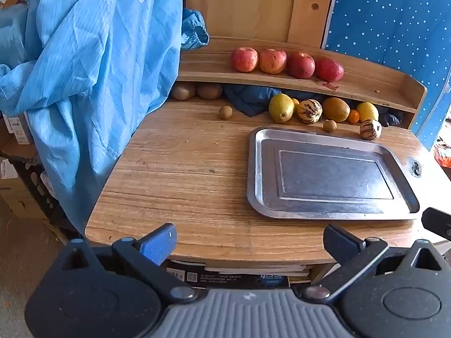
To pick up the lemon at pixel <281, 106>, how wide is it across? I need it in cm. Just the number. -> 5.0
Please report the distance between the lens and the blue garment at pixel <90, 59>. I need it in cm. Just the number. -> 23.5
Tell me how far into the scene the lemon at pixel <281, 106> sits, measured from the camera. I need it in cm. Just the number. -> 44.5
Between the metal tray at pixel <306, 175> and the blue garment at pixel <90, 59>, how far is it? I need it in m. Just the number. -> 0.375
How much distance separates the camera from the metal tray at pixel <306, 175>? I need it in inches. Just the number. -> 14.4
